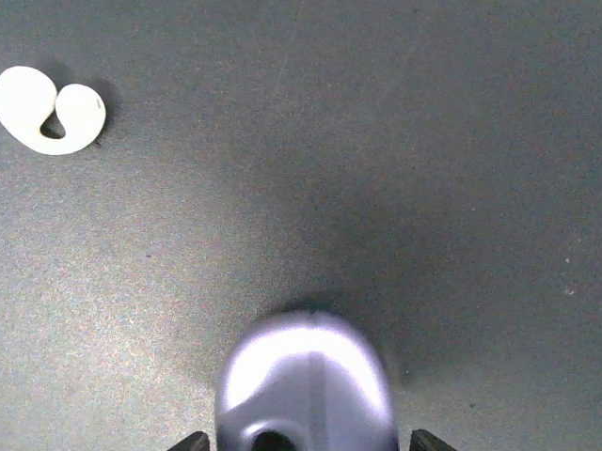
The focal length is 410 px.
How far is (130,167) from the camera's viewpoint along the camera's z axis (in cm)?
12.4

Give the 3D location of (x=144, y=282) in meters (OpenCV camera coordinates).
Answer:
(-0.049, 0.018, 0.126)

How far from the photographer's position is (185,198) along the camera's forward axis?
12.5 cm

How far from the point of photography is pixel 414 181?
126 mm

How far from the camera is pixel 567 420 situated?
0.130m

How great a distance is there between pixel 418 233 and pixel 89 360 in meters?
0.110

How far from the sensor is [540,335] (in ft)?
0.422

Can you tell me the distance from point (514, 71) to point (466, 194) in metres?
0.040

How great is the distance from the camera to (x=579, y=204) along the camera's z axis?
0.127 metres

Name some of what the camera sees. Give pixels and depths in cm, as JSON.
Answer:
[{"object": "charging case", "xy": [308, 381], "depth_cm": 10.2}]

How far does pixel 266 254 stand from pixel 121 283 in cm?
4.6

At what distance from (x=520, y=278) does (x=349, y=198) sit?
60 mm

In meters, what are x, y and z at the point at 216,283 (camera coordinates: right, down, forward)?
(-0.026, 0.018, 0.126)

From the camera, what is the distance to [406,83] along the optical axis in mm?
124

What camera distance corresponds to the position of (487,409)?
0.130 meters
